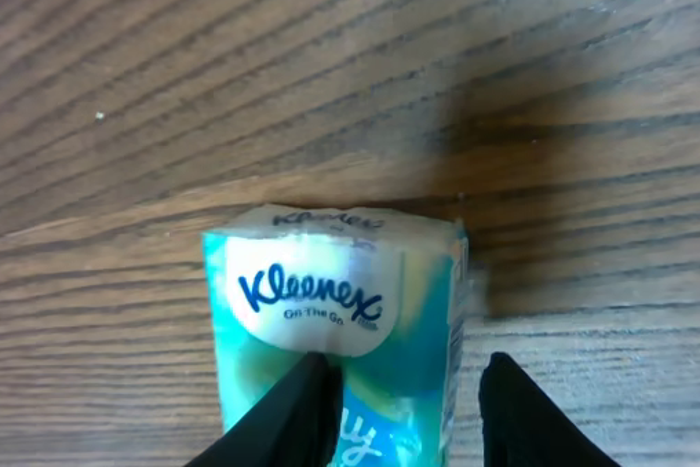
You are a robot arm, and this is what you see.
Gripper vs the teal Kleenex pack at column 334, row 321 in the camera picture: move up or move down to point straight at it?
up
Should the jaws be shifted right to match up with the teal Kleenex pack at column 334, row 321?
no
